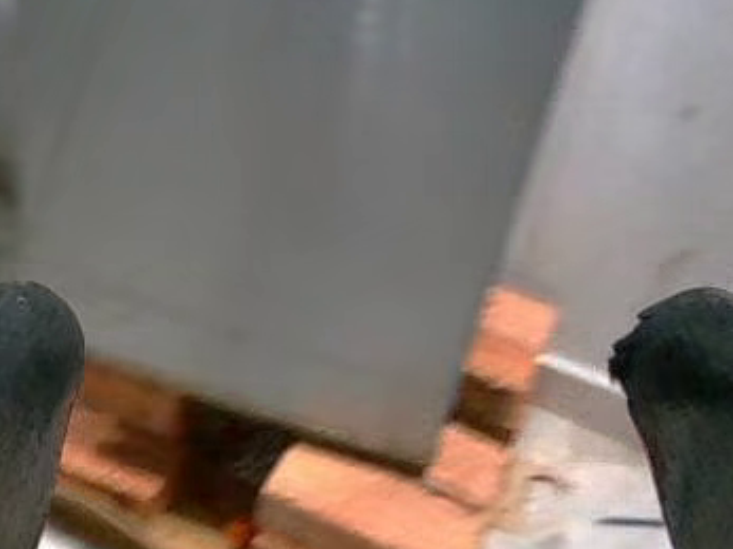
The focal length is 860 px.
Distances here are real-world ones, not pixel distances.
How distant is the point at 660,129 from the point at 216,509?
668mm

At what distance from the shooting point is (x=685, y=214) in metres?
1.03

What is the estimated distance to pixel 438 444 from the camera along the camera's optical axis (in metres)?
0.81

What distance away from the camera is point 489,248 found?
681mm

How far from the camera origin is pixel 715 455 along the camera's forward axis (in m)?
0.09

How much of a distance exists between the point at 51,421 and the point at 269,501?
0.74 m

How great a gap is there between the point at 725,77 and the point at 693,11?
7.9cm

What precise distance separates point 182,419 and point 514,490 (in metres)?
0.43

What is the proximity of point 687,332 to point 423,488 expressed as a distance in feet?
2.50

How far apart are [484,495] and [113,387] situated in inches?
16.79

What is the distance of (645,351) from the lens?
0.10 m

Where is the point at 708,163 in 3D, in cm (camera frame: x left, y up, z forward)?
(-38.3, 12.4, 99.5)

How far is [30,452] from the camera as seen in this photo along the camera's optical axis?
0.08 meters

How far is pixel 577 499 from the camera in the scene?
1.10 metres

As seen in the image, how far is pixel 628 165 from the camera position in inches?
40.39

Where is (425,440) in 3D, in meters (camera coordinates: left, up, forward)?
(-0.054, -0.157, 0.806)

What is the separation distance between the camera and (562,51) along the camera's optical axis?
58.4 cm

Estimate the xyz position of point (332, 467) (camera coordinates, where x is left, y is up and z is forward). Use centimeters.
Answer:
(3.4, -18.9, 82.7)
